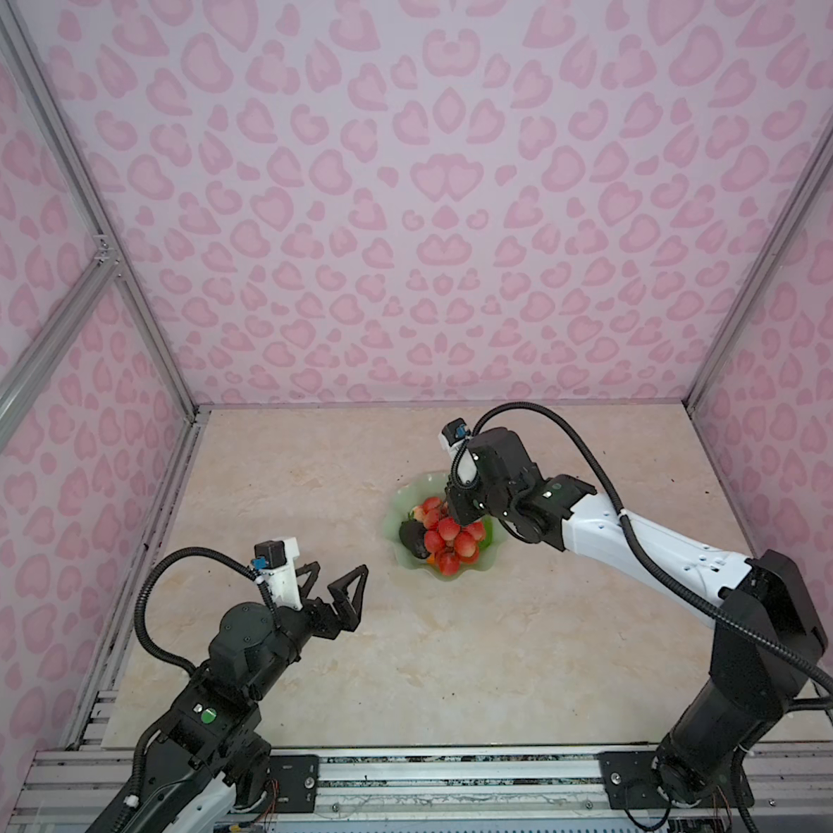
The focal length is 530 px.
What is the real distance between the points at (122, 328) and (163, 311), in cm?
8.4
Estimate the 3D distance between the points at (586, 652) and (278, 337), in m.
0.85
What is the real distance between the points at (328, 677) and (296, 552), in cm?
29.0
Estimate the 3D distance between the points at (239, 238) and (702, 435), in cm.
109.0
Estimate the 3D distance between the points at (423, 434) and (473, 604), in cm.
41.0
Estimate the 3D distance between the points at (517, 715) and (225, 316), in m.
0.92
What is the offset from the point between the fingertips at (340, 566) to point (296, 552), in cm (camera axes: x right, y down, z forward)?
-4.5, -3.7, -8.7
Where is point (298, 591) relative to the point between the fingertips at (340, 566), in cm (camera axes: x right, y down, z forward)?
-3.9, 0.9, -10.0
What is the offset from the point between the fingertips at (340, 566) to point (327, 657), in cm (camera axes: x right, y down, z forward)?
-3.7, 17.2, 10.6
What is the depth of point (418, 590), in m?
0.94
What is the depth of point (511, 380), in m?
1.23
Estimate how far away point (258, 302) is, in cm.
106.0
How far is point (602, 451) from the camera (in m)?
1.15
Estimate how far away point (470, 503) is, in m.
0.75
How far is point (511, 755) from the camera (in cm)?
77.9
